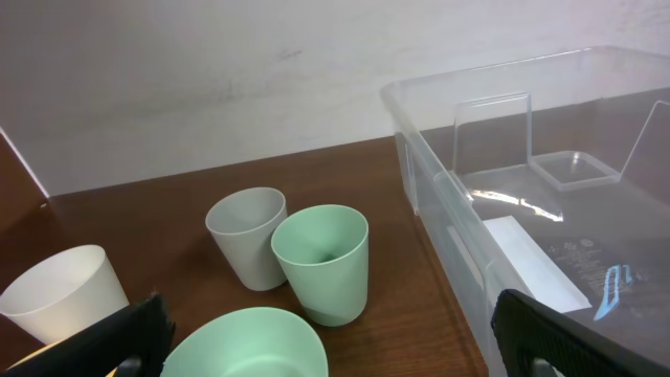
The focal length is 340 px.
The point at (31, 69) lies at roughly 56 cm from the camera.
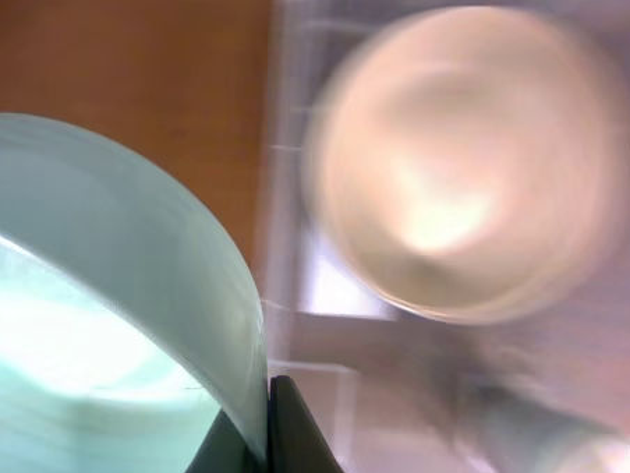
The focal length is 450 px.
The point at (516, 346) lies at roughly 41 cm from the camera.
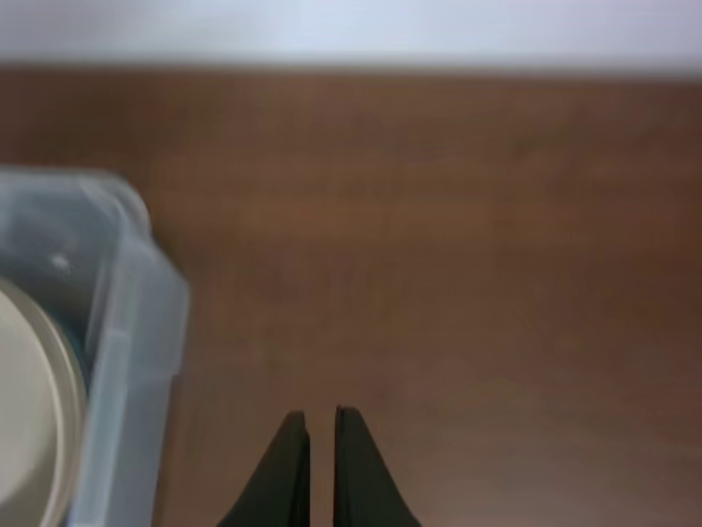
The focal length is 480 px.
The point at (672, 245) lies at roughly 36 cm from the camera.
